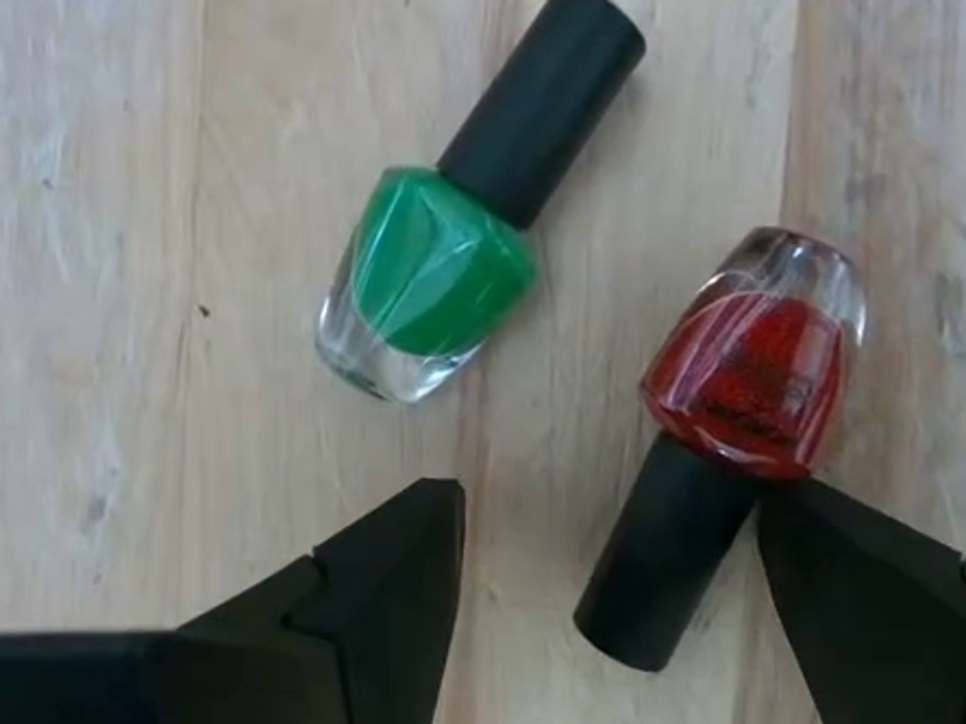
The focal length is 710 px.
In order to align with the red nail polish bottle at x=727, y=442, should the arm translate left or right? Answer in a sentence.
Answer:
I'm going with right.
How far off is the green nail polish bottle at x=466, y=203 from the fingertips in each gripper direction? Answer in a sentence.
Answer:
Travel 2.0 cm to the left, 4.4 cm up and 0.4 cm back.
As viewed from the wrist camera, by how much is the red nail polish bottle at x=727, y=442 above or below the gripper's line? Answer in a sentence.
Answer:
Offset is 1.8 cm up.
